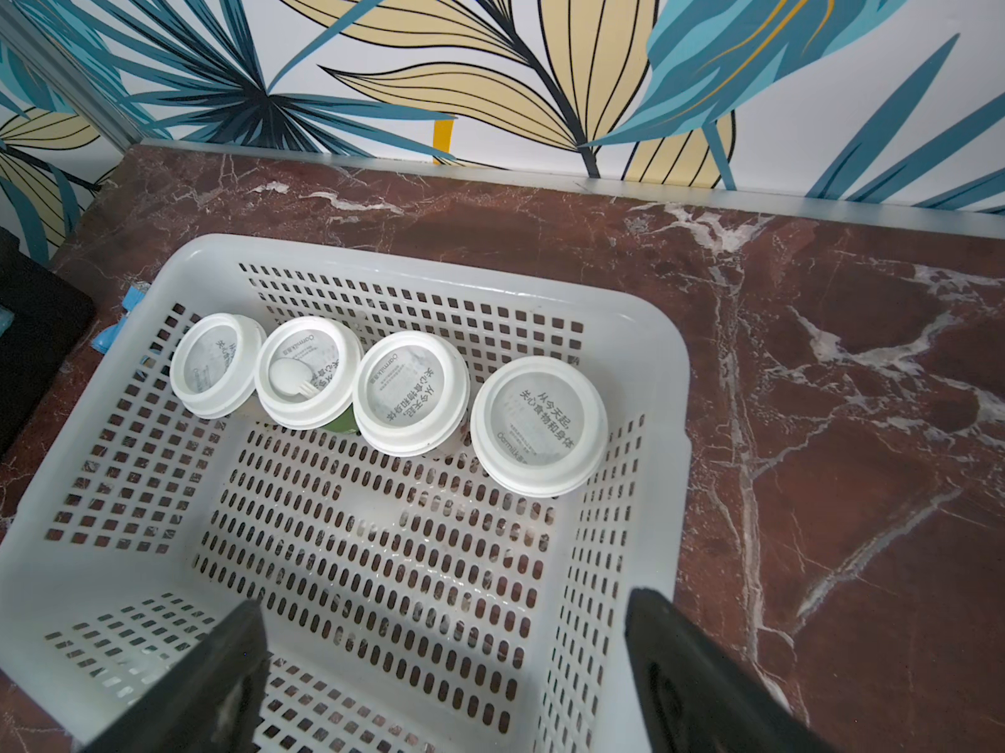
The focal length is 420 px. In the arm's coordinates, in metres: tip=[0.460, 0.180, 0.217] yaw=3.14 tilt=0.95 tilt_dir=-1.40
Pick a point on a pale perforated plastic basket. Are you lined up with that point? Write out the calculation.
Pale perforated plastic basket: pixel (440, 592)
Where the gripper would land if it went straight down: (516, 602)
Error right in the picture: about -0.050 m
Error up in the picture: about 0.005 m
Picture right, in the arm's axes = (cos(yaw), sin(yaw)) = (cos(3.14), sin(3.14)) = (-1.000, 0.002)
Picture up, in the arm's axes = (-sin(yaw), cos(yaw)) = (-0.002, -1.000)
Move = error right * picture right + error up * picture up = -0.050 * (-1.000, 0.002) + 0.005 * (-0.002, -1.000) = (0.050, -0.005) m
New position = tip + move = (0.460, 0.180) + (0.050, -0.005) = (0.510, 0.175) m
Distance to move = sqrt(0.050^2 + (-0.005)^2) = 0.050 m
Lined up (within 0.02 m)? 0.050 >= 0.02, so no
